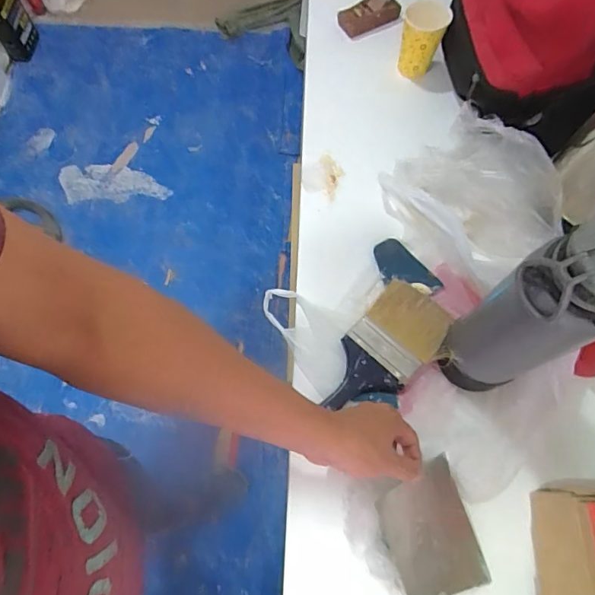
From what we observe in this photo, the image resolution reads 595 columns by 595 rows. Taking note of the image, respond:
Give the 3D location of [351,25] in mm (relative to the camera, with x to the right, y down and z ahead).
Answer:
(93, -470, 792)

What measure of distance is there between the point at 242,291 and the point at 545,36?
3.459 feet

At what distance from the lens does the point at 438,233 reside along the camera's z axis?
0.614 metres

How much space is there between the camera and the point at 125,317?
12.91 inches

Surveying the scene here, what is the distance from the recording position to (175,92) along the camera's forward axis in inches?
67.18

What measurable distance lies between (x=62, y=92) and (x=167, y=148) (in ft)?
1.592

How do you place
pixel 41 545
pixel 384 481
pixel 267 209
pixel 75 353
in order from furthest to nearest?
pixel 267 209 > pixel 384 481 > pixel 75 353 > pixel 41 545

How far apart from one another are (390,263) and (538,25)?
13.56 inches

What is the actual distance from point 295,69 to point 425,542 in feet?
5.726

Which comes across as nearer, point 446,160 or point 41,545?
point 41,545

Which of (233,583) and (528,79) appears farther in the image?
(233,583)

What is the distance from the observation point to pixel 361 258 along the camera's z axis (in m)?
0.641

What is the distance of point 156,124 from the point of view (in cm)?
165.9

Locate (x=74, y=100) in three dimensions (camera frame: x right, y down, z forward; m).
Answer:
(-0.863, -0.759, 1.699)

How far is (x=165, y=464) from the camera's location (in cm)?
111.6

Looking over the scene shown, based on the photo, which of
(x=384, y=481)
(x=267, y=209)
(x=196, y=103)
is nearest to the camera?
(x=384, y=481)

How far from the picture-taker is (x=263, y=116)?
1719 millimetres

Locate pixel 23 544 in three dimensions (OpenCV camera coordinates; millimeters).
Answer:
(-150, 136, 228)

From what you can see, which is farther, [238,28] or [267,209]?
[238,28]

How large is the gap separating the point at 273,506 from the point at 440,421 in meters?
0.775

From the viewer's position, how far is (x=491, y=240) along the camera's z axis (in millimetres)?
622

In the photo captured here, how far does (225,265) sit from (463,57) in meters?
0.968

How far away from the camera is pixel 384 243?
0.637 metres
